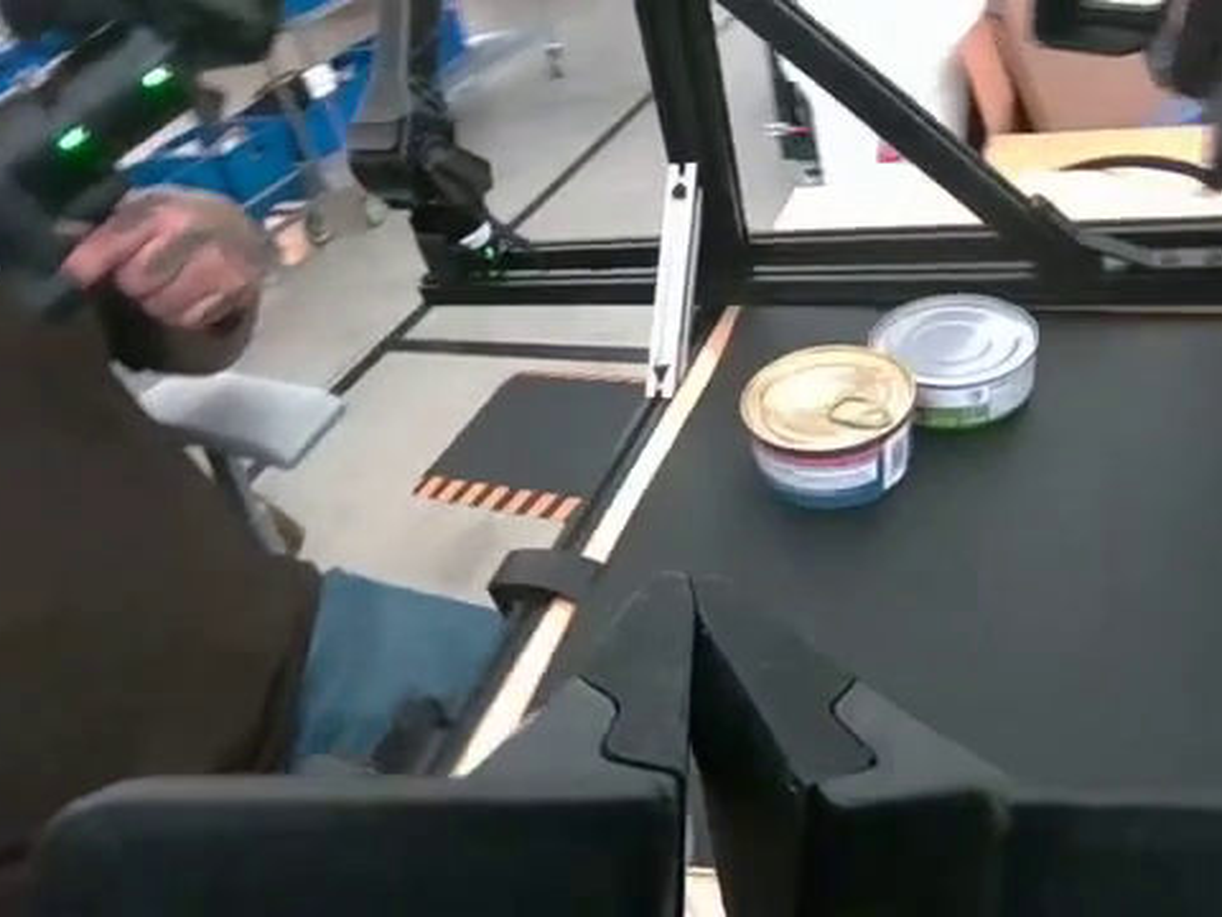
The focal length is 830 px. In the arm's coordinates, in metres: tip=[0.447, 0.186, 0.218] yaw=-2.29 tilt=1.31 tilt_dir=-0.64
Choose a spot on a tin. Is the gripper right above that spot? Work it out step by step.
Tin: at (963, 340)
Spot straight below the gripper: below the picture
Error right in the picture ≈ 0.128 m
Error up in the picture ≈ 0.312 m
Picture right, in the arm's axes = (cos(yaw), sin(yaw)) = (cos(-2.29), sin(-2.29)) = (-0.659, -0.752)
Picture up, in the arm's axes = (-sin(yaw), cos(yaw)) = (0.752, -0.659)
Move = error right × picture right + error up × picture up = 0.128 × (-0.659, -0.752) + 0.312 × (0.752, -0.659) = (0.150, -0.302) m
Goal = tip + move = (0.447, 0.186) + (0.150, -0.302) = (0.597, -0.116) m
Distance to move = √(0.150² + (-0.302)²) = 0.337 m
Lined up (within 0.02 m)? 0.337 ≥ 0.02, so no
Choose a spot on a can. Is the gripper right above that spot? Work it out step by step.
Can: at (828, 403)
Spot straight below the gripper: below the picture
Error right in the picture ≈ 0.050 m
Error up in the picture ≈ 0.271 m
Picture right, in the arm's axes = (cos(yaw), sin(yaw)) = (cos(-2.29), sin(-2.29)) = (-0.659, -0.752)
Picture up, in the arm's axes = (-sin(yaw), cos(yaw)) = (0.752, -0.659)
Move = error right × picture right + error up × picture up = 0.050 × (-0.659, -0.752) + 0.271 × (0.752, -0.659) = (0.171, -0.216) m
Goal = tip + move = (0.447, 0.186) + (0.171, -0.216) = (0.618, -0.030) m
Distance to move = √(0.171² + (-0.216)²) = 0.275 m
Lined up (within 0.02 m)? 0.275 ≥ 0.02, so no
